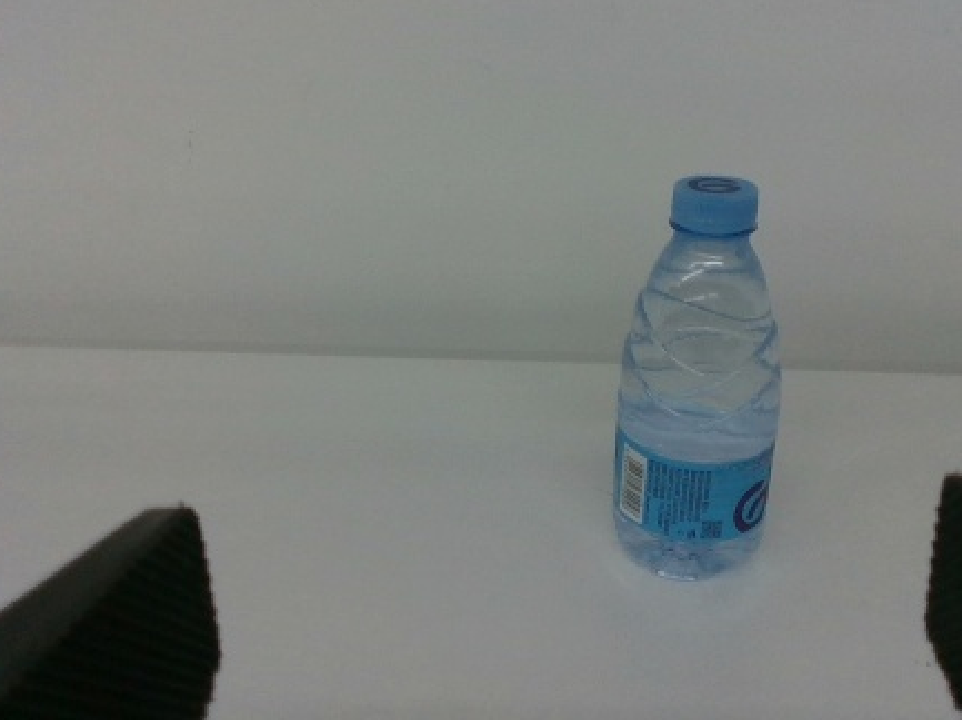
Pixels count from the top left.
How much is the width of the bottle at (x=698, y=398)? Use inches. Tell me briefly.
The estimated width of the bottle at (x=698, y=398) is 2.4 inches.
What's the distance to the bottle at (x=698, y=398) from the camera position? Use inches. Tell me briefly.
The camera is separated from the bottle at (x=698, y=398) by 14.6 inches.
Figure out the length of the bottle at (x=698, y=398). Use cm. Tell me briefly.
The actual length of the bottle at (x=698, y=398) is close to 16.1 centimeters.
